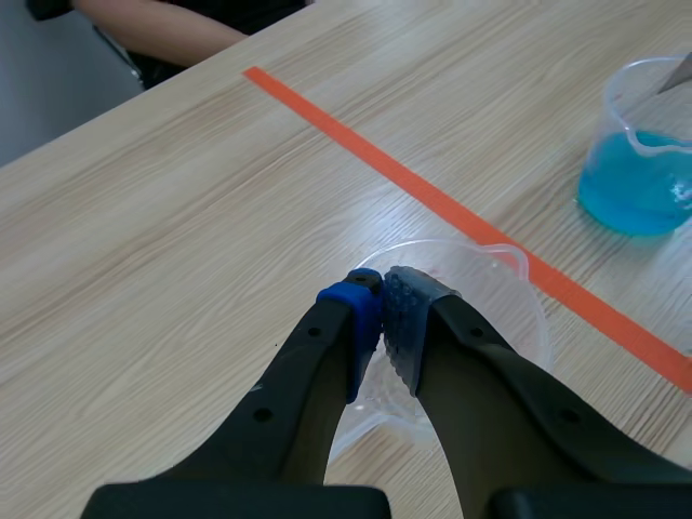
the camera and the point at x=580, y=225 less than 200 mm apart? (Y/N)
N
Please report the distance between the lens and the point at x=143, y=256. Use millimeters. Digits only.
344
Checking: how far is the point at x=282, y=152 from my camera right now in millimeters? Digits only.
394
Let me know whether the point at x=663, y=213 is farther from the camera than 390 mm. (Y/N)
N
How far is the point at x=27, y=285 from me, looking through this camera in millimeters? Digits only.
342
Need to know the nearer one: the point at x=650, y=337 or the point at x=404, y=160.
point at x=650, y=337
